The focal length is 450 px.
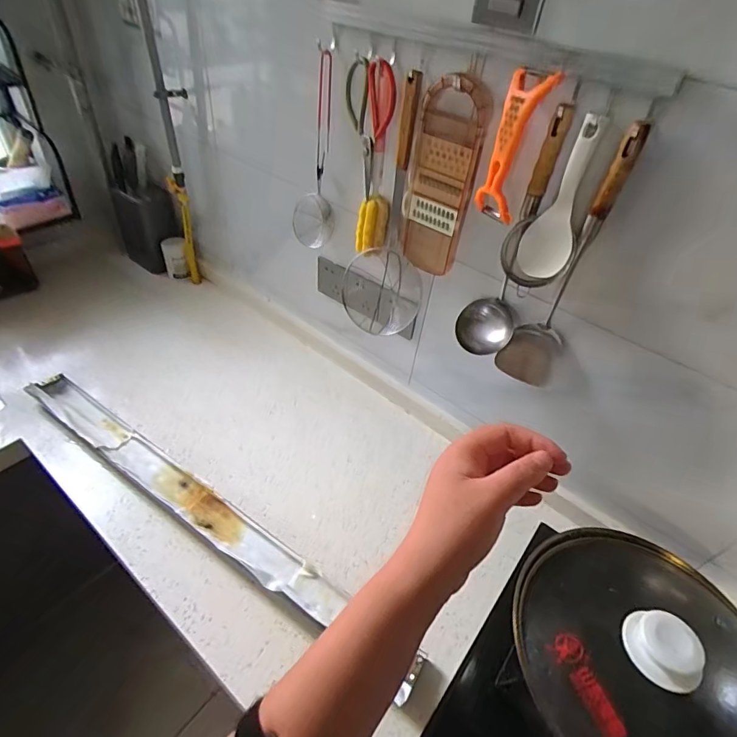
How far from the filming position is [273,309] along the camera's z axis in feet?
3.784

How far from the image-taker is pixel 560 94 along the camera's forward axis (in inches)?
21.48

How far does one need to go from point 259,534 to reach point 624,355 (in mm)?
708

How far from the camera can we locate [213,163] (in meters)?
1.136

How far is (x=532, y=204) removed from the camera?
60.5cm

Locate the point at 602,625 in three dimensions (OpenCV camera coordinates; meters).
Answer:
(0.311, 0.342, 0.593)

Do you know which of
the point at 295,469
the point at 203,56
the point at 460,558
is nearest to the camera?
the point at 460,558

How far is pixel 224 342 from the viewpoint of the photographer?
1.127 m

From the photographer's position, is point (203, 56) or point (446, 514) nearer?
point (446, 514)

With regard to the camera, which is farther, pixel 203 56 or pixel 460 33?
pixel 203 56

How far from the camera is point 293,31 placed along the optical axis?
153.9 centimetres

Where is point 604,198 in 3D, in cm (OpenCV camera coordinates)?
(28.9, -20.8, 54.6)

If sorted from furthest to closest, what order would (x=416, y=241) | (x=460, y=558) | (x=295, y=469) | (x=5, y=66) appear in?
(x=5, y=66), (x=295, y=469), (x=416, y=241), (x=460, y=558)

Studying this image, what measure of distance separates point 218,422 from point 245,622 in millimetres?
392

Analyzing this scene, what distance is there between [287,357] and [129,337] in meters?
0.386

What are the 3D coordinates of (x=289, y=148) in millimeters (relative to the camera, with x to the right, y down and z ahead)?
(-303, -839, 1700)

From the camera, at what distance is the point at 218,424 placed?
926mm

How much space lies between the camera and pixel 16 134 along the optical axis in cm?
109.9

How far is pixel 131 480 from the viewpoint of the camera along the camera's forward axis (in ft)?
2.627

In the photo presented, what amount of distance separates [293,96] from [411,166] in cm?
122.1

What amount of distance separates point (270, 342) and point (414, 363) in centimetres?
38.3

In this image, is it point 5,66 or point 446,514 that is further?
point 5,66

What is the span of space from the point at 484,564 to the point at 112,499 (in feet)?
2.160
